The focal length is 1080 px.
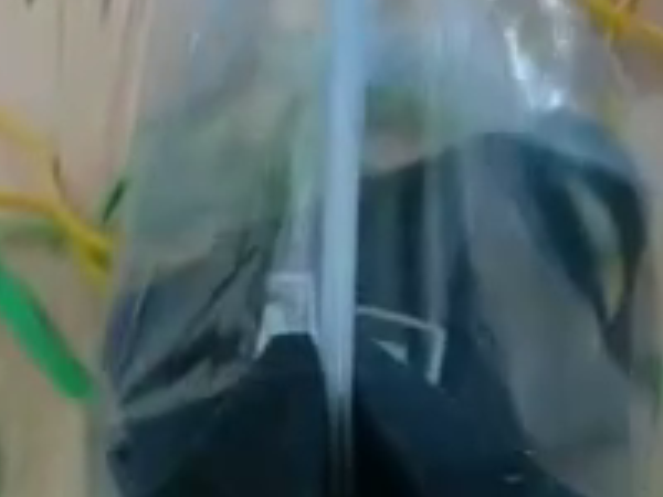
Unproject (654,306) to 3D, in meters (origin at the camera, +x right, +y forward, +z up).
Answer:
(0.062, 0.215, -0.011)

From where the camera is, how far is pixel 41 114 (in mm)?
253

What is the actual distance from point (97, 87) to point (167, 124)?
0.022 metres

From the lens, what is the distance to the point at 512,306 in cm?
19.1

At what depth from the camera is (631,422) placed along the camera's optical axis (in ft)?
0.682

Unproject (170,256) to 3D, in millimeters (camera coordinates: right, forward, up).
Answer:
(-36, 232, -2)

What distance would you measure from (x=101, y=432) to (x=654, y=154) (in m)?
0.128

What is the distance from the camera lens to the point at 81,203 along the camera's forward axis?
0.242m

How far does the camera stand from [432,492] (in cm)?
7.4

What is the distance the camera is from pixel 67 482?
22.0 cm

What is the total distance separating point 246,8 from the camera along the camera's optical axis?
253 mm

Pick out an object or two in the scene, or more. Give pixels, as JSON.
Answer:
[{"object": "clear plastic bag", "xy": [379, 170]}]

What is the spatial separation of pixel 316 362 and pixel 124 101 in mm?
166

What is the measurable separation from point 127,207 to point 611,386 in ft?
0.357

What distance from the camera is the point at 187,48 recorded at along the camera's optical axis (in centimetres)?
25.3
